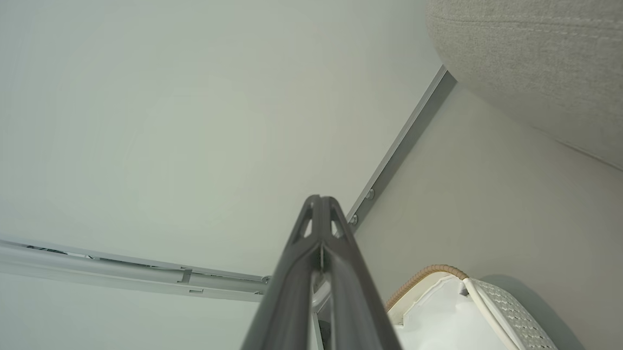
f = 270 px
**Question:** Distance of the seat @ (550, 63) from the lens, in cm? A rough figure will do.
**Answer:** around 19 centimeters

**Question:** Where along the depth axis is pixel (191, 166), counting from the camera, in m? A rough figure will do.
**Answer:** around 0.66 meters

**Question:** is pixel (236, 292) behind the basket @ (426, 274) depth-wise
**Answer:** yep

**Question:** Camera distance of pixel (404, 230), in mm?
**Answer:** around 703 millimeters

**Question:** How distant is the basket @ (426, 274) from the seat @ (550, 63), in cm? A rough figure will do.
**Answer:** around 34 centimeters

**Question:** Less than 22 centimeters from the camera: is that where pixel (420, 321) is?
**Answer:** nope

